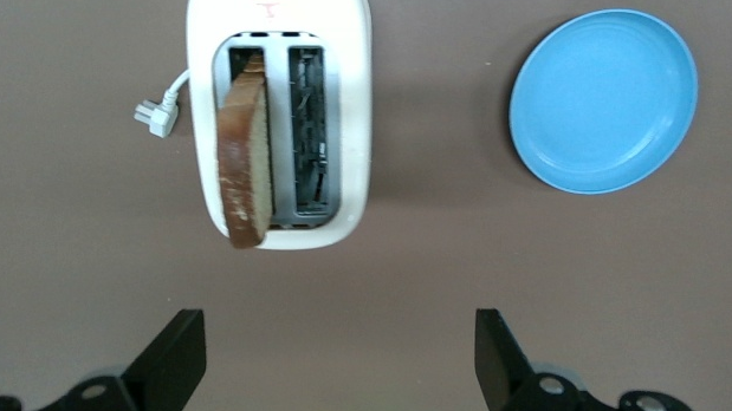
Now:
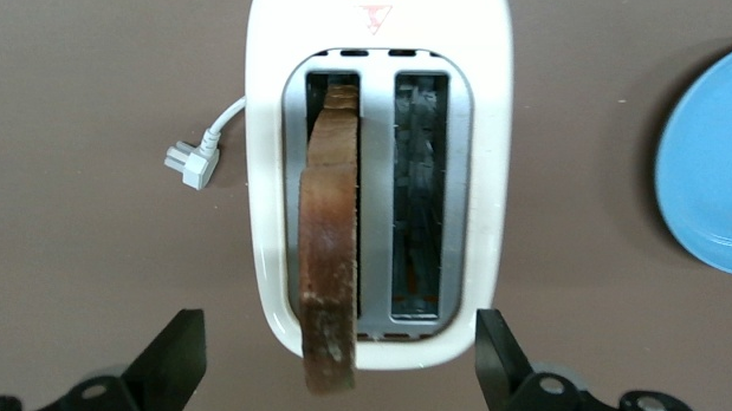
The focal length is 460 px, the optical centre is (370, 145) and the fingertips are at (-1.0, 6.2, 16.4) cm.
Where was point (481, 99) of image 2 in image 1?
[344, 64]
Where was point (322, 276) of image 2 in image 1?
[230, 168]
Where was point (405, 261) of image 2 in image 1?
[311, 181]
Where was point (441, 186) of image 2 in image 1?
[324, 122]
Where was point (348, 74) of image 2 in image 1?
[258, 49]
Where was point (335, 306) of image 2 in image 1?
[239, 185]
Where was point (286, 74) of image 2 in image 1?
[214, 49]
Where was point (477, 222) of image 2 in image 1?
[346, 146]
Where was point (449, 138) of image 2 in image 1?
[326, 90]
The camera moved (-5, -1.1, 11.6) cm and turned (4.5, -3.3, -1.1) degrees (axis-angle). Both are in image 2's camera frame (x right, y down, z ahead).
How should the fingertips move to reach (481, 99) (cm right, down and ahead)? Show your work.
In image 1: (344, 64)
Lens distortion: small
With the camera's turn undone = (344, 64) rotated by (-4.5, 3.3, 1.1) degrees = (372, 101)
Disparity in x = 372 - 481 = -109 px
Pixels from centre = 372 - 370 = 2 px
Depth = (focal length * move right - pixels from centre * move ahead) / disparity = (460 * (-5) - 2 * 11.6) / (-109) = (-2300 - 23.2) / (-109) = -2323.2 / (-109) = 21.3 cm
Right of the camera = (x - centre x) * depth / focal length = (481 - 370) * 21.3 / 460 = 5.1 cm
Down from the camera = (y - centre y) * depth / focal length = (99 - 145) * 21.3 / 460 = -2.1 cm
Offset = (right, down, depth) - fingertips = (5.1, -2.1, 21.3) - (-1.0, 6.2, 16.4) = (6.1, -8.3, 4.9) cm
Between the fingers? no
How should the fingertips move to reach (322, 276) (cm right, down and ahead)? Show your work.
In image 1: (230, 168)
Lens distortion: small
With the camera's turn undone = (230, 168) rotated by (-4.5, 3.3, 1.1) degrees = (257, 201)
Disparity in y = 201 - 276 = -75 px
Pixels from centre = 201 - 145 = 56 px
Depth = (focal length * move down - pixels from centre * move ahead) / disparity = (460 * (-1.1) - 56 * 11.6) / (-75) = (-506 - 649.6) / (-75) = -1155.6 / (-75) = 15.4 cm
Right of the camera = (x - centre x) * depth / focal length = (322 - 370) * 15.4 / 460 = -1.6 cm
Down from the camera = (y - centre y) * depth / focal length = (276 - 145) * 15.4 / 460 = 4.4 cm
Offset = (right, down, depth) - fingertips = (-1.6, 4.4, 15.4) - (-1.0, 6.2, 16.4) = (-0.6, -1.8, -1.0) cm
Between the fingers? no
